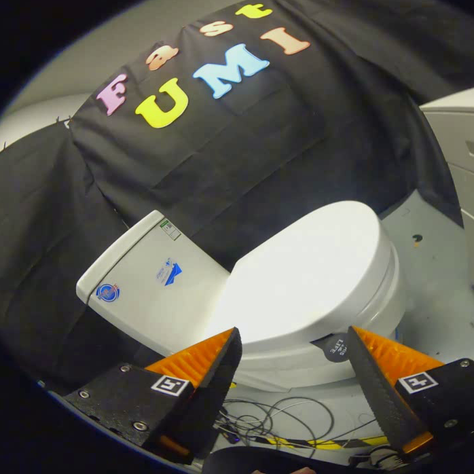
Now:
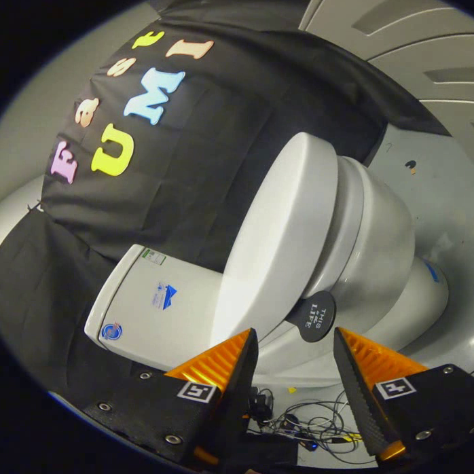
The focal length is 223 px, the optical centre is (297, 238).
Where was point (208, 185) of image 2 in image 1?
[235, 176]
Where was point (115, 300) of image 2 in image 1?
[122, 262]
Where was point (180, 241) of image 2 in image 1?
[181, 215]
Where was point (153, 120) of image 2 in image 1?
[216, 93]
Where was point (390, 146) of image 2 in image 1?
[407, 212]
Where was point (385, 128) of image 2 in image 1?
[410, 193]
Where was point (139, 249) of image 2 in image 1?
[159, 217]
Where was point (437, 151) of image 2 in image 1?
[445, 236]
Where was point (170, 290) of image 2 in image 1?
[176, 268]
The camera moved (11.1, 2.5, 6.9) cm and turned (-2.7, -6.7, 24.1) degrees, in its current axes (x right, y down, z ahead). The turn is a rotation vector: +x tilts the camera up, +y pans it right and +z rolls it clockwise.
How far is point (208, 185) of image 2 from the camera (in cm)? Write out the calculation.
In image 1: (235, 176)
Lens distortion: too large to triangulate
Depth ≈ 95.4 cm
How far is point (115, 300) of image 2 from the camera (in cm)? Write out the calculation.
In image 1: (122, 262)
Lens distortion: too large to triangulate
Depth ≈ 34.0 cm
